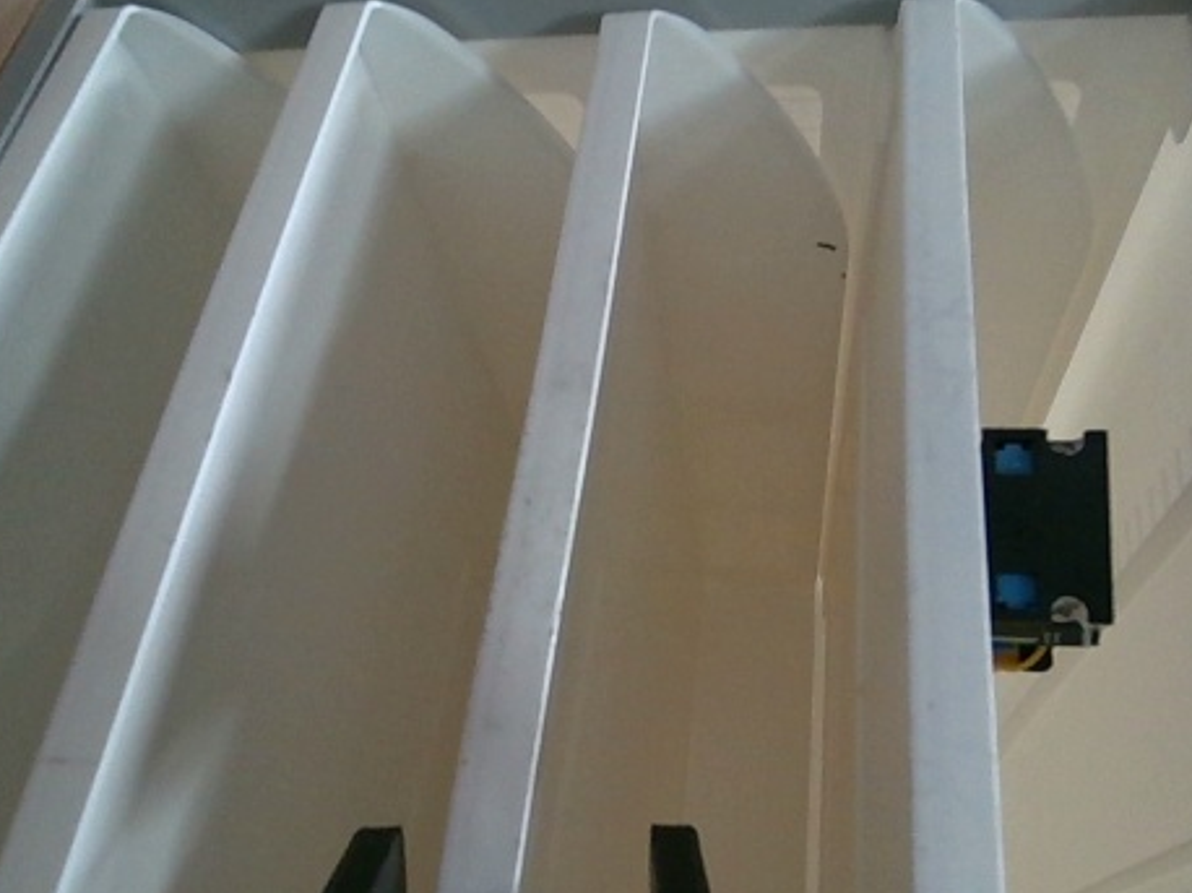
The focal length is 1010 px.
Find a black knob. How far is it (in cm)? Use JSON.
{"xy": [1050, 535], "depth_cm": 16.3}
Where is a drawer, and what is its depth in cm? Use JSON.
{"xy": [534, 644], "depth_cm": 16.2}
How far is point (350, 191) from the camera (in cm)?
22.6
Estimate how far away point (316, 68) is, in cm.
22.1
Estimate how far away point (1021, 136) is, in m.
0.239
